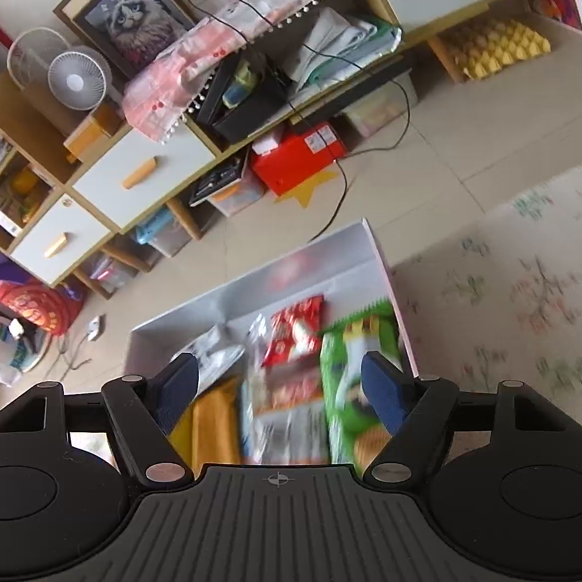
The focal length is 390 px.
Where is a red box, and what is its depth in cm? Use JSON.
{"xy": [300, 156], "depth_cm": 94.1}
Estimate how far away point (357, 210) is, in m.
0.825
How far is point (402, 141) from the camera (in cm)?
86.9
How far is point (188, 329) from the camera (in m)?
0.350
